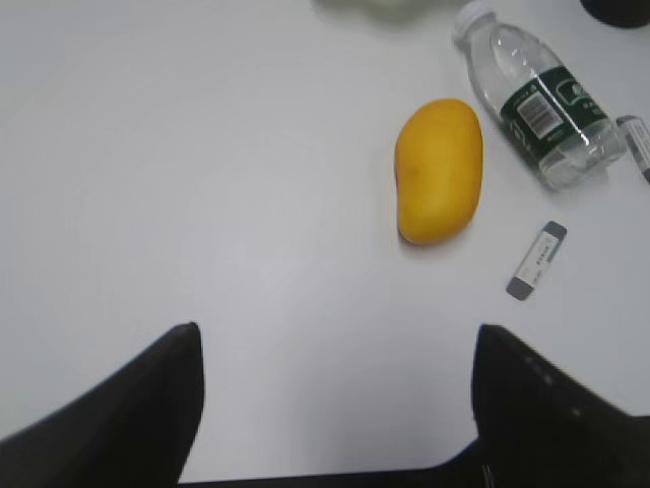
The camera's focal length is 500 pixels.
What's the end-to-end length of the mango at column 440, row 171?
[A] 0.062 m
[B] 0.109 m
B
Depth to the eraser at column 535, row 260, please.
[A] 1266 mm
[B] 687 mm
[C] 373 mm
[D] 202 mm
C
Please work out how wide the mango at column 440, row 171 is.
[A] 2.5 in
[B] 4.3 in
A
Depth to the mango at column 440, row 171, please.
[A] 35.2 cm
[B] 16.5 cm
A
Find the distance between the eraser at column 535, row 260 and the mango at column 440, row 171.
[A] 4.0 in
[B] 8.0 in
A
